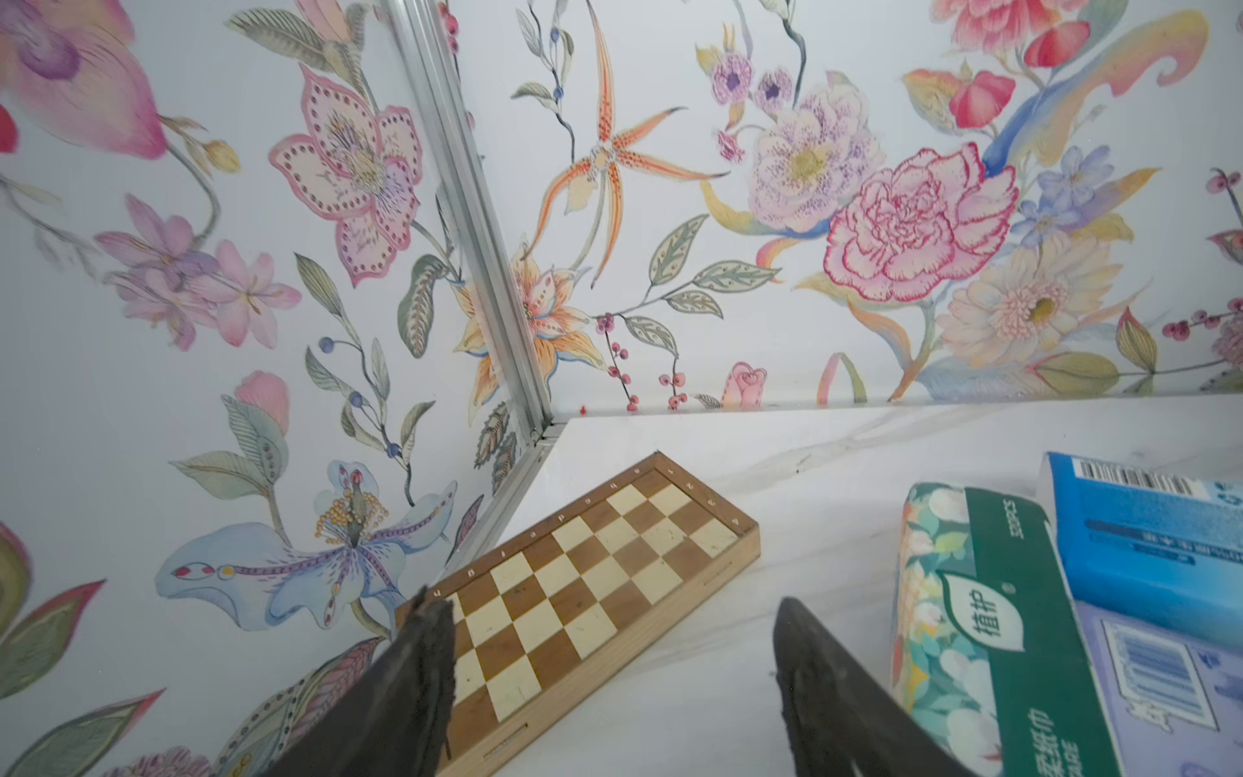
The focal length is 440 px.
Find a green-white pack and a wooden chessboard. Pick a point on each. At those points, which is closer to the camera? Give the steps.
Green-white pack: pixel (990, 627), depth ≈ 16.3 cm
Wooden chessboard: pixel (591, 572), depth ≈ 30.0 cm
Compare the depths: 16.3 < 30.0
Closer to the camera: green-white pack
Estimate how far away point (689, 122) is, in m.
0.422
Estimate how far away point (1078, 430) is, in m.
0.363
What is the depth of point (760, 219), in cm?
44.4
